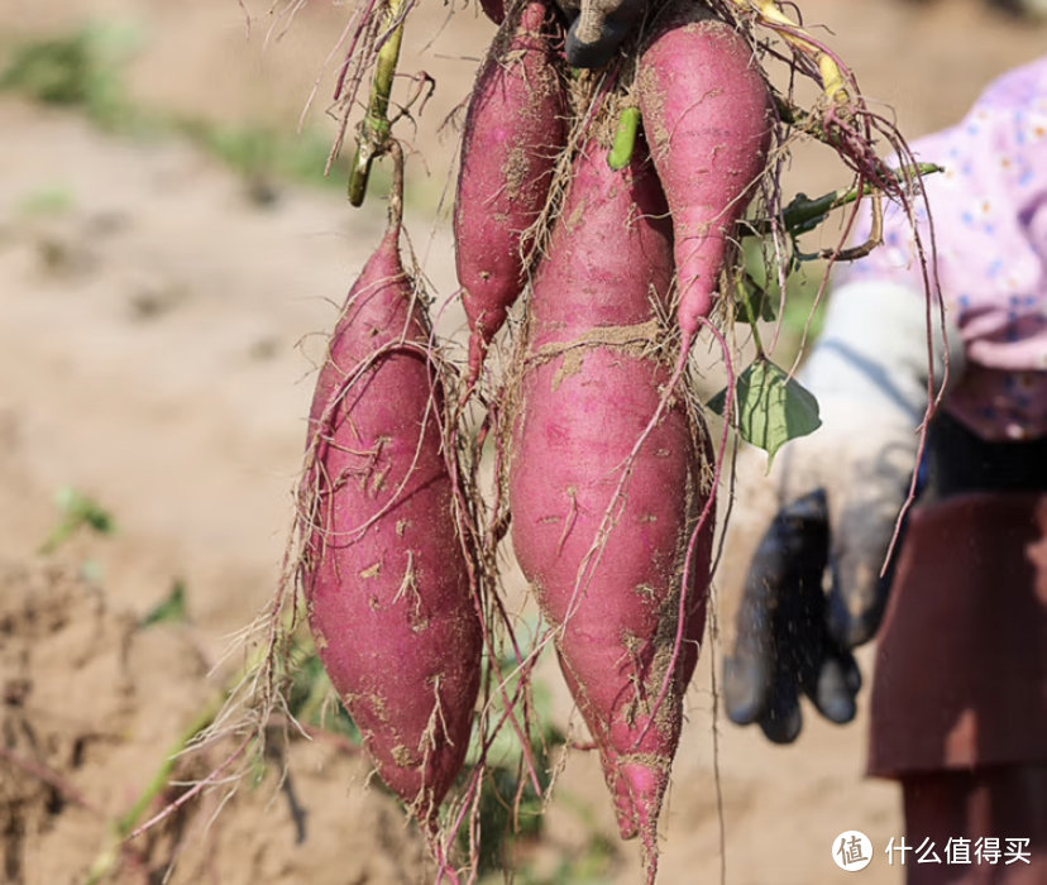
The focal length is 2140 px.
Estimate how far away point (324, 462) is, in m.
0.792
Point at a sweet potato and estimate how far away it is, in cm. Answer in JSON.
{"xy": [611, 482], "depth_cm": 74.9}
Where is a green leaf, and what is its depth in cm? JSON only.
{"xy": [770, 407], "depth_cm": 76.0}
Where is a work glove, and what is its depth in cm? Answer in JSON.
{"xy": [830, 513], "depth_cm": 99.0}
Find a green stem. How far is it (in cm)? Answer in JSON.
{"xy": [825, 204], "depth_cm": 76.0}
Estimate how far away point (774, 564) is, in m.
0.989
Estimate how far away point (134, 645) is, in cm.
113.1
